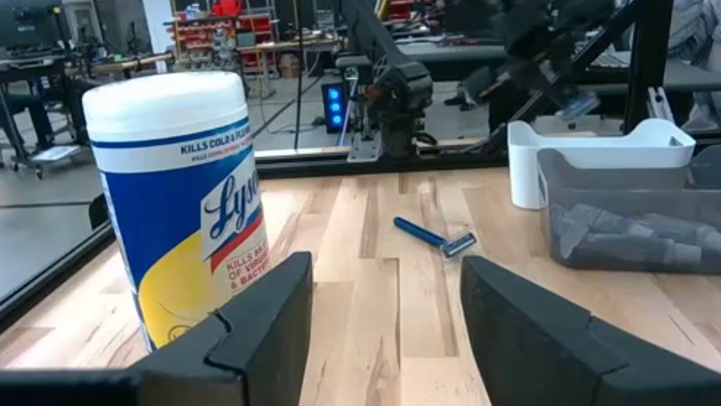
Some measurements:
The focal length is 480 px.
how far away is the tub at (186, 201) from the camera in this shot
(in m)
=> approx. 0.3 metres
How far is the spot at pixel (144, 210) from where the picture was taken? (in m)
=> approx. 0.3 metres
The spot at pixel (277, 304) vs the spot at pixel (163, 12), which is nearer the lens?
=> the spot at pixel (277, 304)
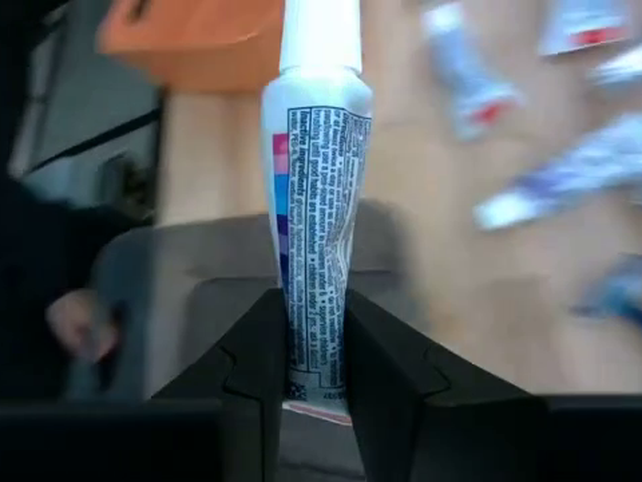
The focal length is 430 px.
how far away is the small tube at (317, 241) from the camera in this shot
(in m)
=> approx. 0.1 metres
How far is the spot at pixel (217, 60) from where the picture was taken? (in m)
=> approx. 0.3 metres
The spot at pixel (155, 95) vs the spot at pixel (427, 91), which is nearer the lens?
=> the spot at pixel (427, 91)
